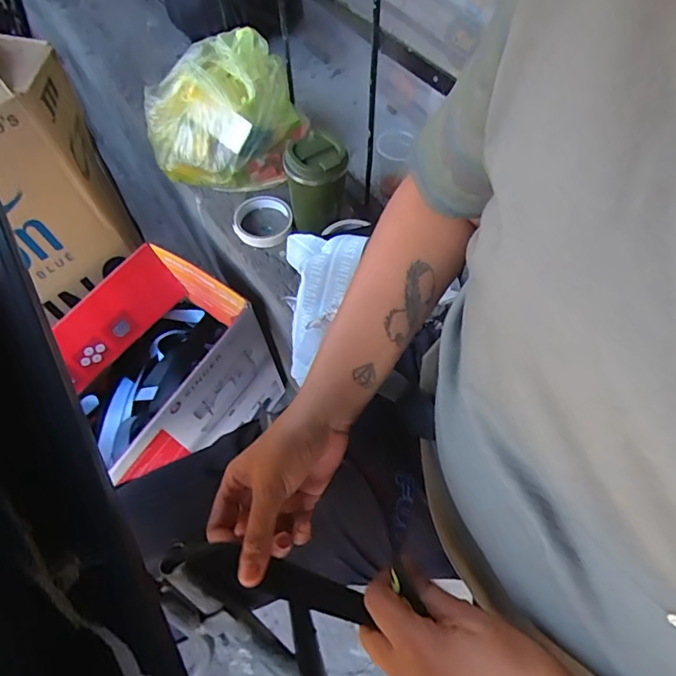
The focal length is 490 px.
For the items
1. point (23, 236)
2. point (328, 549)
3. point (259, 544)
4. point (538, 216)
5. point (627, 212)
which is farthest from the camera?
point (23, 236)

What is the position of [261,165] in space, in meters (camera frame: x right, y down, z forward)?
(-0.120, -0.269, 0.756)

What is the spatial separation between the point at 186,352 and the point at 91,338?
0.148 metres

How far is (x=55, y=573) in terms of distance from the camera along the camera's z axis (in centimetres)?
21.9

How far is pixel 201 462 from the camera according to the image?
0.460m

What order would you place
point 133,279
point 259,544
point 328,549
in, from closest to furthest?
1. point 259,544
2. point 328,549
3. point 133,279

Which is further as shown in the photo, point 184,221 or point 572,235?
point 184,221

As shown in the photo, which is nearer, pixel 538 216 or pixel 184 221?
pixel 538 216

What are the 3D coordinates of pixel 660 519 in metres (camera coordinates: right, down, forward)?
(0.117, 0.065, 0.176)

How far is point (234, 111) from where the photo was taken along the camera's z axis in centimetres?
69.3

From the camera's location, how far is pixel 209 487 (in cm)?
42.6

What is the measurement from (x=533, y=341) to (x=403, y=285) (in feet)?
0.611

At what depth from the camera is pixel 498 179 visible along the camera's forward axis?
0.665 ft

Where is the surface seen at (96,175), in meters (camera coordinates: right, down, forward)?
(-0.370, -0.250, 0.747)

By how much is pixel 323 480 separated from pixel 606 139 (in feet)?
0.948

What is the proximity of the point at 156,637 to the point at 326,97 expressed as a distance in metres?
0.907

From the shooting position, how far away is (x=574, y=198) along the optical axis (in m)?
0.171

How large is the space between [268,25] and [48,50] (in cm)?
44.1

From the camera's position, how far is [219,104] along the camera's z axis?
687mm

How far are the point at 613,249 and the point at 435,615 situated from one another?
23.6cm

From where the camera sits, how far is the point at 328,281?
0.635 m

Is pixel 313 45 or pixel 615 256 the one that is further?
pixel 313 45

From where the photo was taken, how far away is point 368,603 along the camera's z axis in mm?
305
